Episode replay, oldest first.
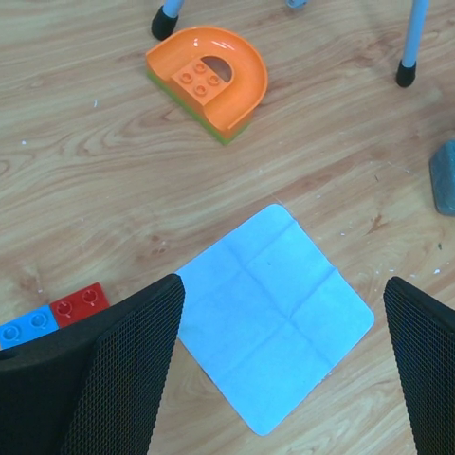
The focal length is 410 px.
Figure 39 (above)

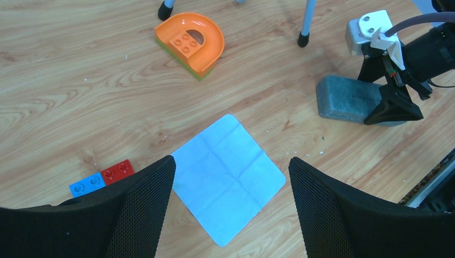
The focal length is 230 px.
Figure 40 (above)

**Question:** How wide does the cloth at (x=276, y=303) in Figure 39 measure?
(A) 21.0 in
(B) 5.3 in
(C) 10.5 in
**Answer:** B

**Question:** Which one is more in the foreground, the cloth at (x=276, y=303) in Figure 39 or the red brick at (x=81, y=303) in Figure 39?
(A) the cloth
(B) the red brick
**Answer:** B

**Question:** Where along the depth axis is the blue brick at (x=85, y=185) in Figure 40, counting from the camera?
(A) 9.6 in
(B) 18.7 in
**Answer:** A

